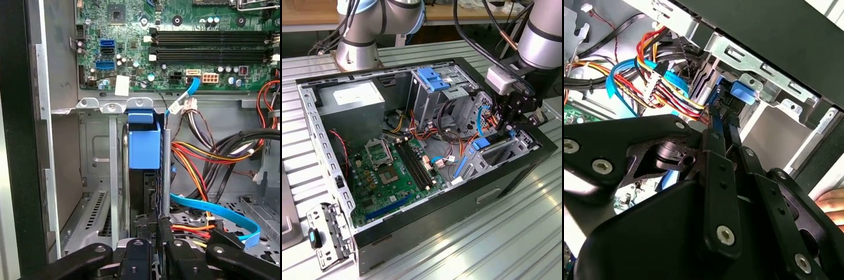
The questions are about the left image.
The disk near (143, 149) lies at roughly 157 millimeters from the camera.
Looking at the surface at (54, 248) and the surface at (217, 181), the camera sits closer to the surface at (54, 248).
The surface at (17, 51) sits 131 millimeters from the camera.
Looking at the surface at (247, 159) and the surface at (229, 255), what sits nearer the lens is the surface at (229, 255).
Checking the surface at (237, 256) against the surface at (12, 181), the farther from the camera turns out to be the surface at (12, 181).
